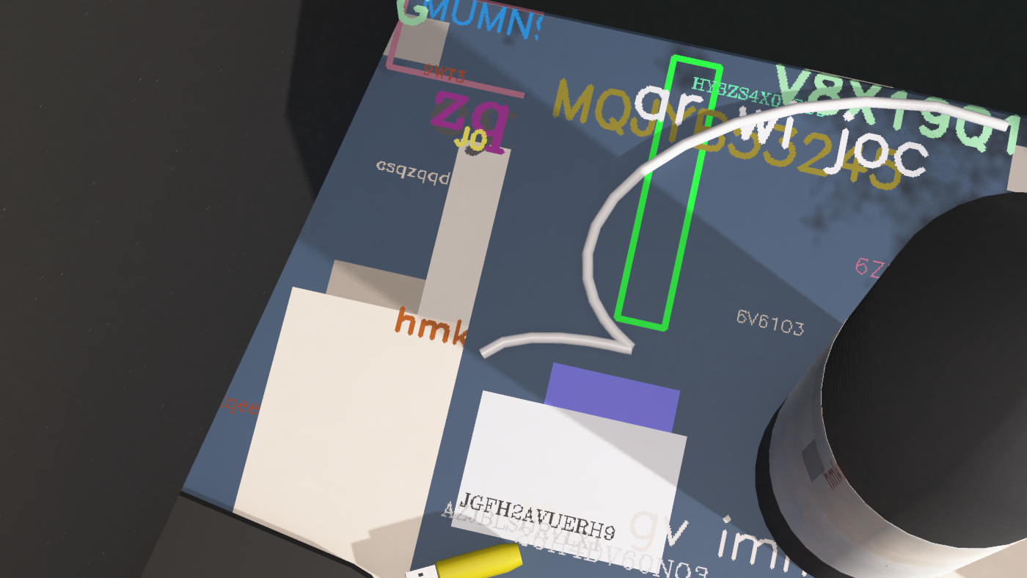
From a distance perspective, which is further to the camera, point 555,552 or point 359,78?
point 555,552

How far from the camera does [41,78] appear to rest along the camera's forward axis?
0.371 metres

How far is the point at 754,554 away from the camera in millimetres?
714

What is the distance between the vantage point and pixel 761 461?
0.703 meters

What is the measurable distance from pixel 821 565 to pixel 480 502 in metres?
0.132

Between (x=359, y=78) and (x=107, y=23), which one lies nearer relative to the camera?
(x=107, y=23)

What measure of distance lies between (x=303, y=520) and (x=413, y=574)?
4.9 centimetres

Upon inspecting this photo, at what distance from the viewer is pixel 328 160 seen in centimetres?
65.5

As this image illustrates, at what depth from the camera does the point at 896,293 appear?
49.2cm

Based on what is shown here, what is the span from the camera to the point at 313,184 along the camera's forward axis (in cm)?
64.7

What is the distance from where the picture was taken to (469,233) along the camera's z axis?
0.745 meters

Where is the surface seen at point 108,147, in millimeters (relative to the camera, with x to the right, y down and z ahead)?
(-93, -32, 427)

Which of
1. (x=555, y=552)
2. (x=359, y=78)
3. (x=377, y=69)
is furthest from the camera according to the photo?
(x=377, y=69)

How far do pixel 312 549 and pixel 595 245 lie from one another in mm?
163

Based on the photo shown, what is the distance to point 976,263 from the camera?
1.538ft

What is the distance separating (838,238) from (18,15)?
1.495ft

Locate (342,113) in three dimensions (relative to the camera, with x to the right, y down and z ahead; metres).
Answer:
(-0.059, -0.061, 0.647)

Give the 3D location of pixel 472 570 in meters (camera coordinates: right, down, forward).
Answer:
(-0.016, 0.105, 0.699)

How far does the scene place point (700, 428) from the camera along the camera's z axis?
28.57 inches

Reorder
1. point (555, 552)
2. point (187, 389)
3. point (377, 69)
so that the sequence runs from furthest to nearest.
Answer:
1. point (377, 69)
2. point (555, 552)
3. point (187, 389)

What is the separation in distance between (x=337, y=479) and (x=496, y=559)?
71 mm

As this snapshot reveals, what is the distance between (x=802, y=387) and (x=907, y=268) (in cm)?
13.5
